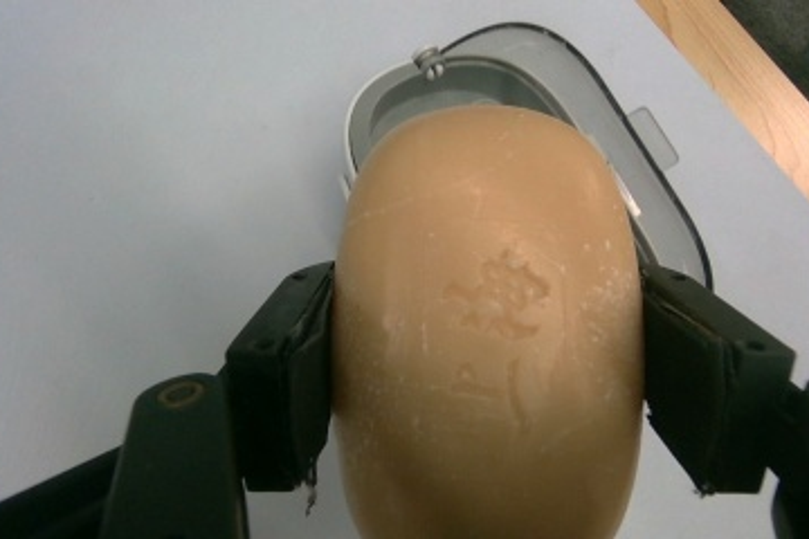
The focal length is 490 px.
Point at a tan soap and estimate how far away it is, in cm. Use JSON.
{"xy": [491, 369], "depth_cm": 7.3}
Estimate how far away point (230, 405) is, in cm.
6.9
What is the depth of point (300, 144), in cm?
19.7
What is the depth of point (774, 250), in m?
0.213
